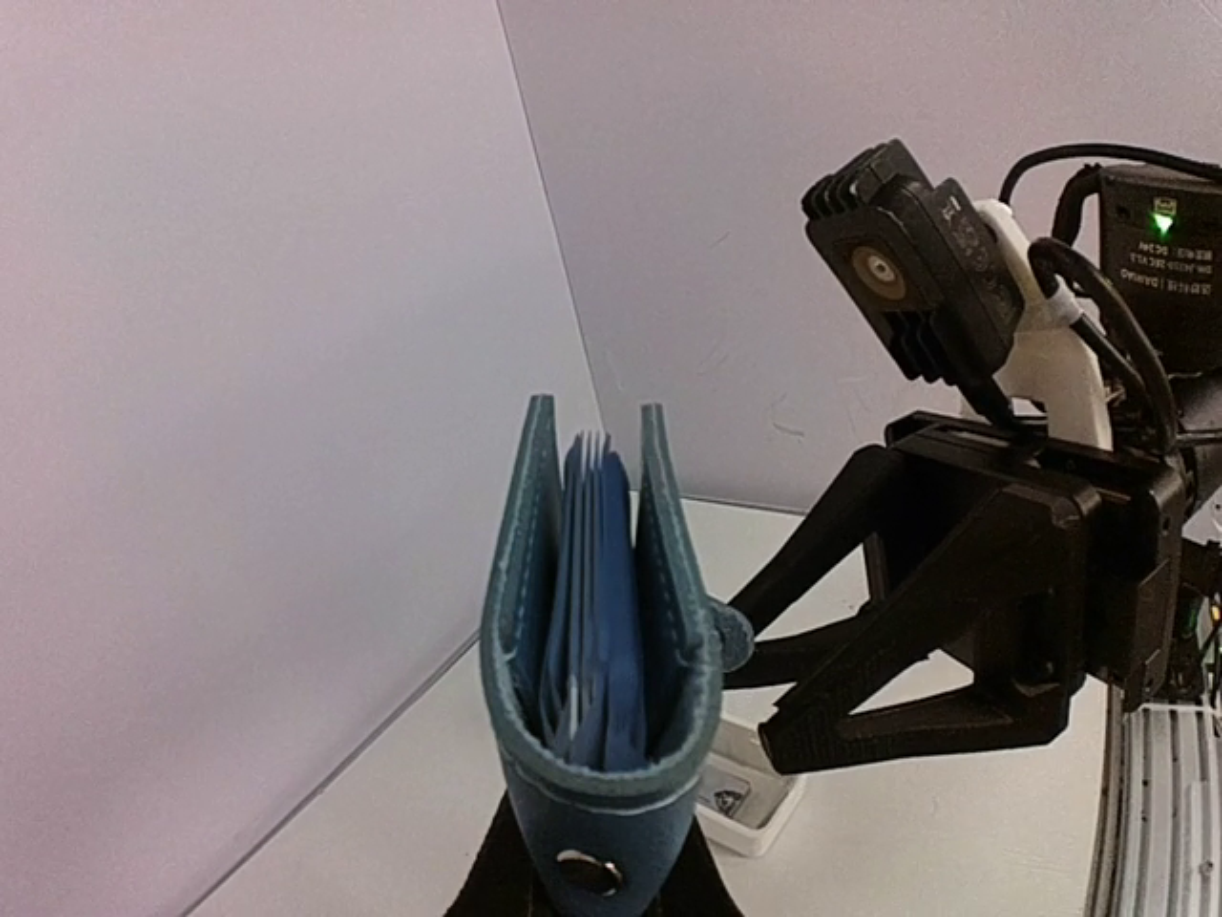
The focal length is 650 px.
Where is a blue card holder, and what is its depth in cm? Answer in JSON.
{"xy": [604, 793], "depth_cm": 4.8}
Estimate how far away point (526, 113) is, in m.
0.83
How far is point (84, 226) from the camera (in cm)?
40.6
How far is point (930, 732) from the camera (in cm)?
12.6
